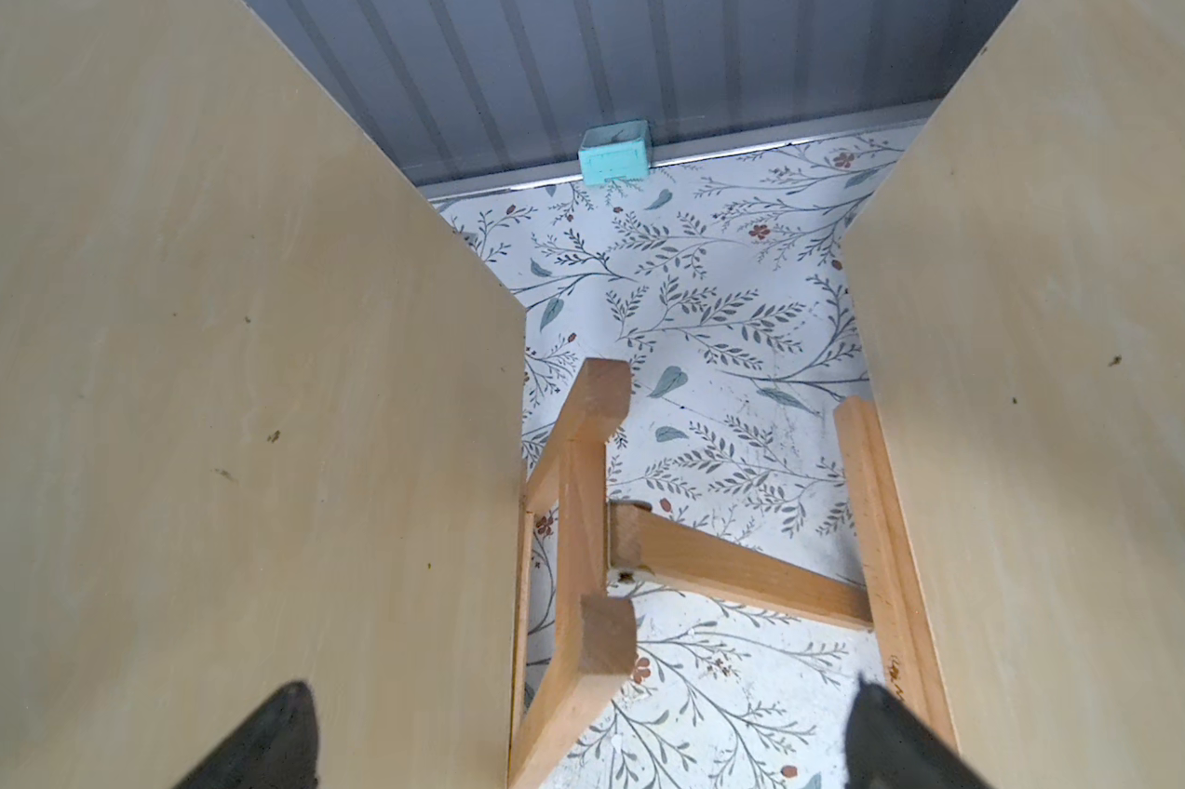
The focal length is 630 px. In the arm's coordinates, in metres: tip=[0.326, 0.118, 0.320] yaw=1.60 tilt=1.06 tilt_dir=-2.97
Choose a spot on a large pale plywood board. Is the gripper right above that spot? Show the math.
Large pale plywood board: pixel (127, 462)
Going straight down, the gripper lands at: (724, 781)
Gap right in the picture ~ -0.122 m
Gap up in the picture ~ 0.057 m
Picture right, in the arm's axes = (cos(yaw), sin(yaw)) = (cos(1.60), sin(1.60)) = (-0.029, 1.000)
Picture up, in the arm's axes = (-sin(yaw), cos(yaw)) = (-1.000, -0.029)
Move = gap right * picture right + gap up * picture up = -0.122 * (-0.029, 1.000) + 0.057 * (-1.000, -0.029) = (-0.053, -0.124) m
Goal = tip + move = (0.326, 0.118) + (-0.053, -0.124) = (0.273, -0.006) m
Distance to move = sqrt((-0.053)**2 + (-0.124)**2) = 0.135 m
Lined up (within 0.02 m)? 0.135 >= 0.02, so no
